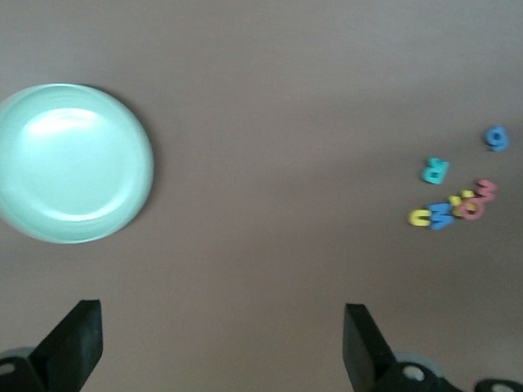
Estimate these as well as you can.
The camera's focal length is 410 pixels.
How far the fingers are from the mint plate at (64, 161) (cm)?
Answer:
42.7cm
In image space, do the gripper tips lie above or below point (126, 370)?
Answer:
above
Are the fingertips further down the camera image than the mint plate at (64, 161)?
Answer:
yes
